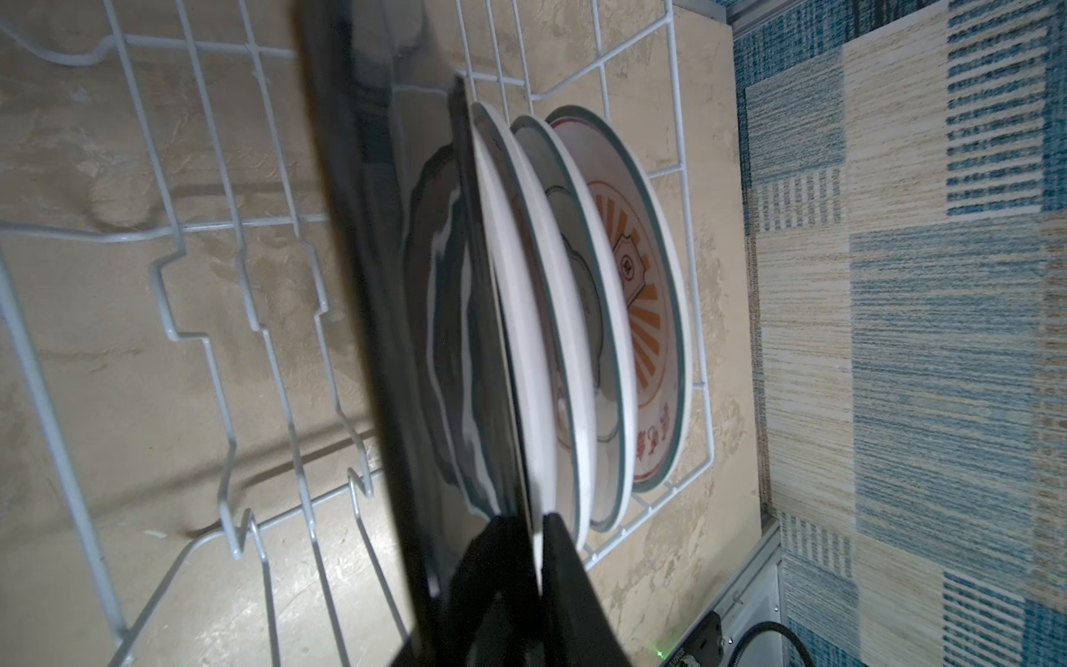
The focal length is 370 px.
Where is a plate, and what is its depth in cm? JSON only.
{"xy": [646, 218], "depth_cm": 13.0}
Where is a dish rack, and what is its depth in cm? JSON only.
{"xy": [235, 529], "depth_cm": 21.0}
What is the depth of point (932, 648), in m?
0.50
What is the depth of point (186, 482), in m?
0.20
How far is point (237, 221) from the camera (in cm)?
20.5
